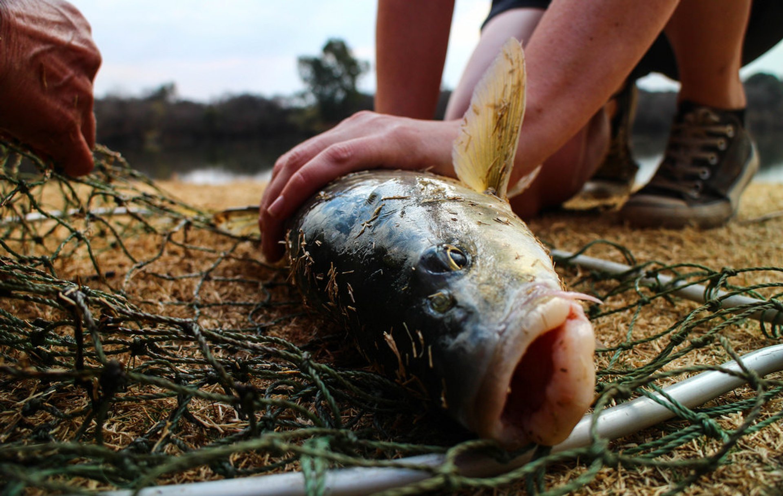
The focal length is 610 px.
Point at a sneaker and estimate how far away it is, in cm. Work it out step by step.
Position in the image: (697, 172)
Opposite edges: (653, 225), (741, 117)
Span in pixels = sqrt((741 - 653)^2 + (225 - 117)^2) = 139 px
Actual span: about 17.0 cm
Distance = focal length * actual span / span in pixels = 610 * 17.0 / 139 = 74.6 cm
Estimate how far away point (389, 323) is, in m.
0.32
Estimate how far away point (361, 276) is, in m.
0.34
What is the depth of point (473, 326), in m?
0.28
